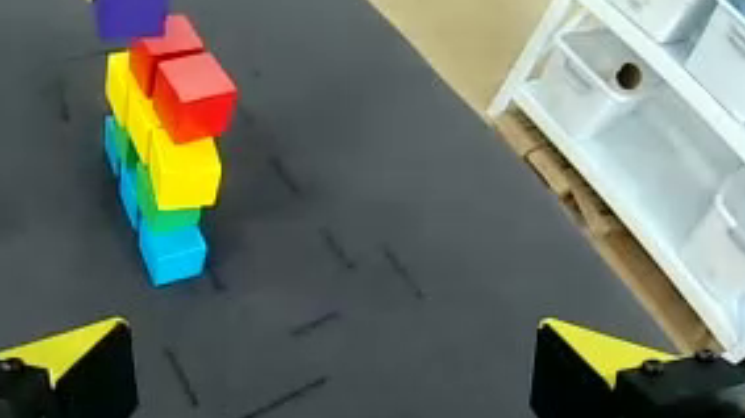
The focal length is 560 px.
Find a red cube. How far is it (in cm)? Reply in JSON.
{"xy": [193, 88], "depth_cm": 25.4}
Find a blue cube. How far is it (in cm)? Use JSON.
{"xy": [175, 256], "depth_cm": 29.0}
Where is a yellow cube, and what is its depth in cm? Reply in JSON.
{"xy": [182, 166], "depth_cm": 26.3}
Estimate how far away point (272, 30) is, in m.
0.512
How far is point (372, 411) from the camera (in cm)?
28.6
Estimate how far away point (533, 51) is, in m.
1.657
